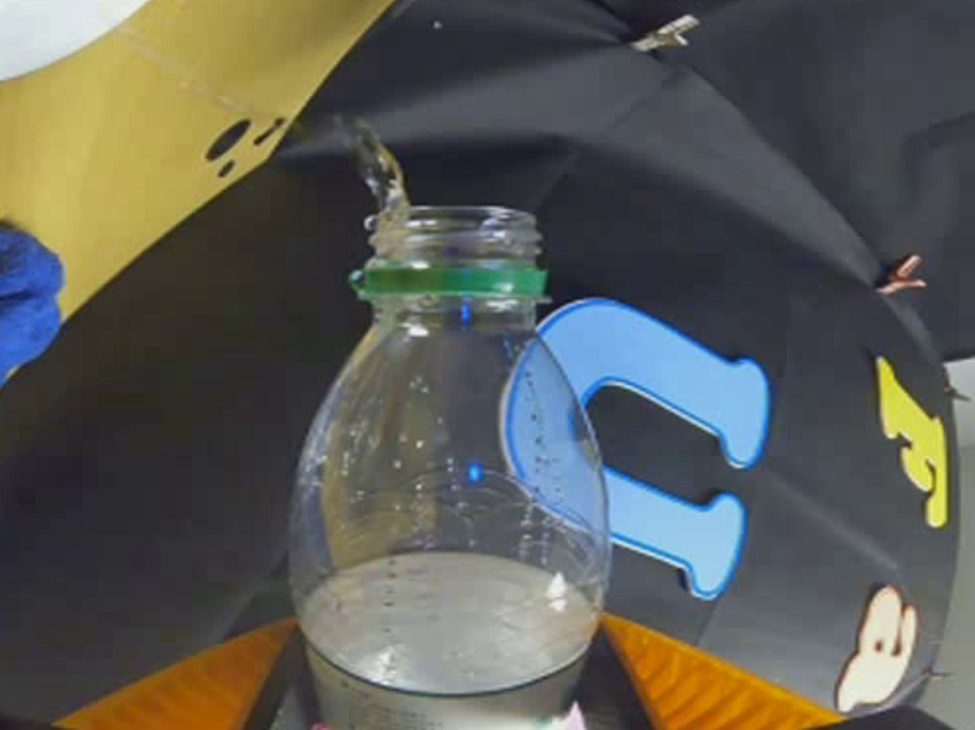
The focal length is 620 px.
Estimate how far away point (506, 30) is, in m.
0.44
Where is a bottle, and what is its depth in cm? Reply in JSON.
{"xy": [447, 531], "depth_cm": 9.5}
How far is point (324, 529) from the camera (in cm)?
10.2
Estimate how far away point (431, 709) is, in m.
0.10
